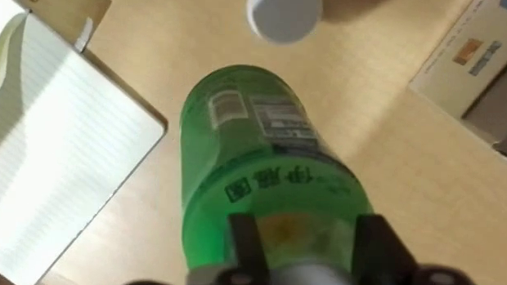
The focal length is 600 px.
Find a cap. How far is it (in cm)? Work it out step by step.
Location: (284, 2)
Opposite edges: (247, 5), (322, 5)
Size in pixels = 322 - 247 = 75 px
True size: about 4.7 cm
Depth = focal length * true size / size in pixels = 600 * 4.7 / 75 = 37.6 cm
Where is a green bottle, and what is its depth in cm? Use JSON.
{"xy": [262, 170], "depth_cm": 18.7}
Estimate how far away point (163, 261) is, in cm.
54.8
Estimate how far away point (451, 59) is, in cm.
42.0
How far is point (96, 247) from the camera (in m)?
0.549
